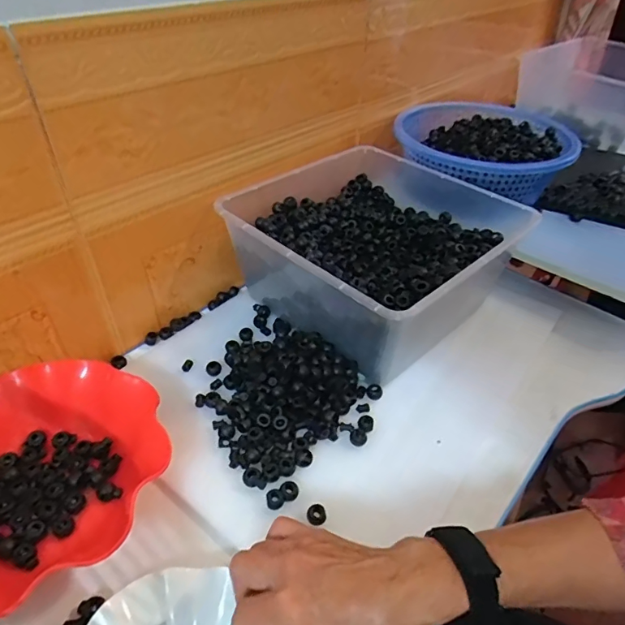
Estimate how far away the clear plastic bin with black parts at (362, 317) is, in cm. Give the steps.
Edge pixels: (232, 193), (440, 342)
Physical size ~ 34.6 cm
Apparent size = sqrt((440 - 232)**2 + (342 - 193)**2) = 256 px
Focal length ~ 460 px
Depth = focal length * physical size / apparent size = 460 * 34.6 / 256 = 62.2 cm
